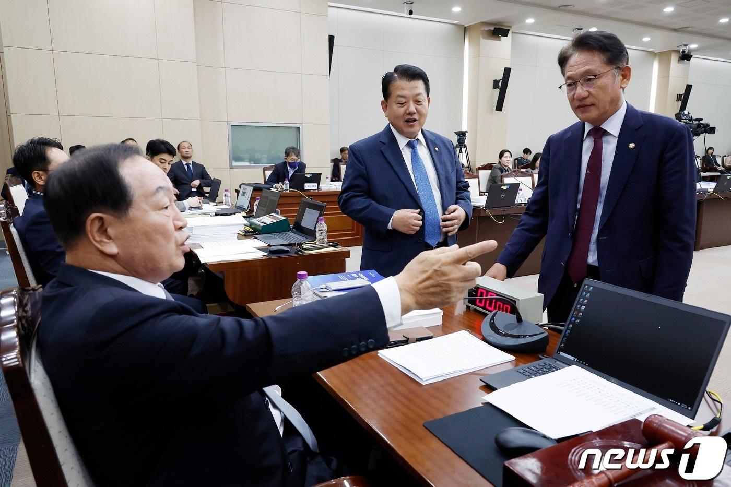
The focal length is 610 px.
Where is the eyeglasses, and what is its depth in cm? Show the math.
Location: (583, 83)
Opposite edges: (561, 91), (621, 67)
Apparent size = √((621 - 561)² + (91 - 67)²) = 65 px
True size ≈ 17.2 cm
Depth = focal length × true size / apparent size = 610 × 17.2 / 65 = 161.4 cm
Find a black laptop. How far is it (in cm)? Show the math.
Location: (299, 226)
Opposite edges: (269, 244), (325, 204)
Apparent size = √((325 - 269)² + (244 - 204)²) = 69 px
True size ≈ 32.3 cm
Depth = focal length × true size / apparent size = 610 × 32.3 / 69 = 285.6 cm
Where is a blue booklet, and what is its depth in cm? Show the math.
Location: (341, 278)
Opposite edges: (311, 284), (382, 275)
Apparent size = √((382 - 311)² + (284 - 275)²) = 72 px
True size ≈ 22.2 cm
Depth = focal length × true size / apparent size = 610 × 22.2 / 72 = 188.1 cm
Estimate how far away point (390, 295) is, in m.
1.10
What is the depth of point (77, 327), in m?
0.97
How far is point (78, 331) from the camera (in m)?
0.97
